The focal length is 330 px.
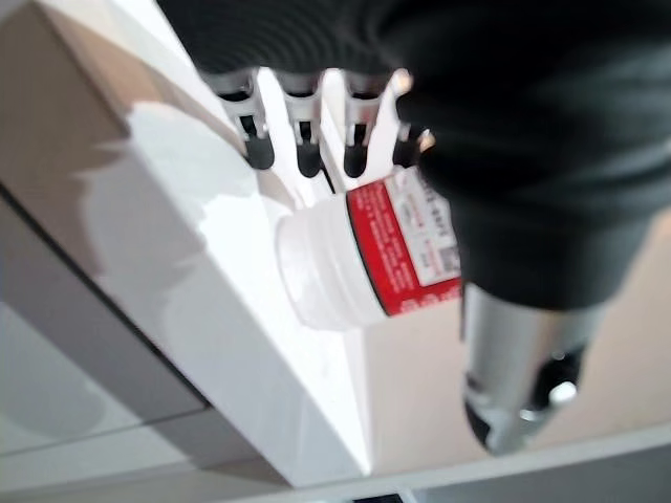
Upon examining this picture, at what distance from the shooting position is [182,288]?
0.107 m

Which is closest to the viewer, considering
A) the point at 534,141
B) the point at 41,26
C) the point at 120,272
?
the point at 534,141

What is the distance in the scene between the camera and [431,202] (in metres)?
0.129

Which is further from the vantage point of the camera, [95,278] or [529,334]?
[95,278]

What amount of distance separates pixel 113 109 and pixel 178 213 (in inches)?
1.11

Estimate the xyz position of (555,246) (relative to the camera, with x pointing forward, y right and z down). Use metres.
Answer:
(0.054, 0.035, -0.004)

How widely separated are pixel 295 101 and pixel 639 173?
4.67 inches

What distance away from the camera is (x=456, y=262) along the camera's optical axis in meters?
0.132

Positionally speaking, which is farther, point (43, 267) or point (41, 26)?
point (43, 267)

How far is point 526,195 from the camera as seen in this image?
51 millimetres

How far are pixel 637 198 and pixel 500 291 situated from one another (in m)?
0.025

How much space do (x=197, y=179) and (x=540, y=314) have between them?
102 mm

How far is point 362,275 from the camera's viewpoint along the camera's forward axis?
0.453ft

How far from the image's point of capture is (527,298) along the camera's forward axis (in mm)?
61

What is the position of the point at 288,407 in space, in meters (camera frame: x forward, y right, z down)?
(0.137, -0.023, 0.057)

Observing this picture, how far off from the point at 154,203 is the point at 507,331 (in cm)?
9.5

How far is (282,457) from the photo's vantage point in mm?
155

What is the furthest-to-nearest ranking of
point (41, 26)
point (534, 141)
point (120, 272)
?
point (120, 272)
point (41, 26)
point (534, 141)

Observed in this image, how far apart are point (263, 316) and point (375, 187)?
7.0cm

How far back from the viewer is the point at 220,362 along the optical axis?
0.124 meters

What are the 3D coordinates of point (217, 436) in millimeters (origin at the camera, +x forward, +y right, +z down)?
(177, -67, 89)

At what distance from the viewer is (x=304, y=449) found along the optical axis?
5.97 inches

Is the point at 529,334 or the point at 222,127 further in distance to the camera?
the point at 222,127
